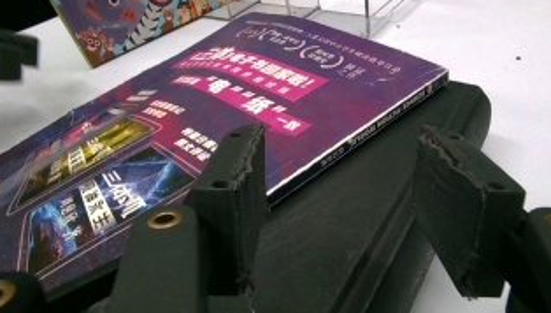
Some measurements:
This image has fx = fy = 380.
Please determine how far apart the black notebook at column 360, row 213 and pixel column 509, row 2 are.
Around 30 centimetres.
Let me know the depth of the black notebook at column 360, row 213.
Around 13 centimetres.
Compare the depth of pixel column 411, row 240 and pixel column 27, row 41. Which is farther?
Pixel column 27, row 41.
What's the straight distance from pixel column 516, row 234 over to pixel column 153, row 116?
Around 17 centimetres.
What depth would a depth sensor at the camera report for pixel column 509, row 2?
Around 31 centimetres.
Let me know the depth of pixel column 307, row 159.
Around 15 centimetres.
Now determine: pixel column 516, row 234 or pixel column 153, row 116, which is farther from the camera?
Pixel column 153, row 116.
Compute the depth of pixel column 364, row 264 in camera coordinates.
Around 12 centimetres.
